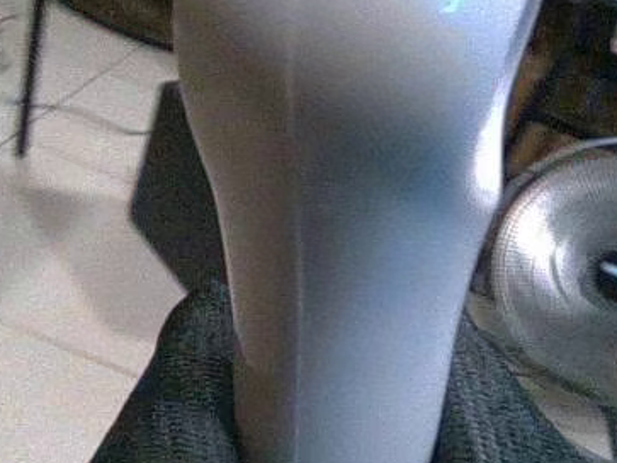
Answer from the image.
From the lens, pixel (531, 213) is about 1103 mm away.
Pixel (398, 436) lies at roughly 60 mm from the camera.
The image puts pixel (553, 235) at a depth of 1095 mm.
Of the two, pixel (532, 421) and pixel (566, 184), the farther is pixel (566, 184).
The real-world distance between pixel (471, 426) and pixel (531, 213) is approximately 1089 mm.
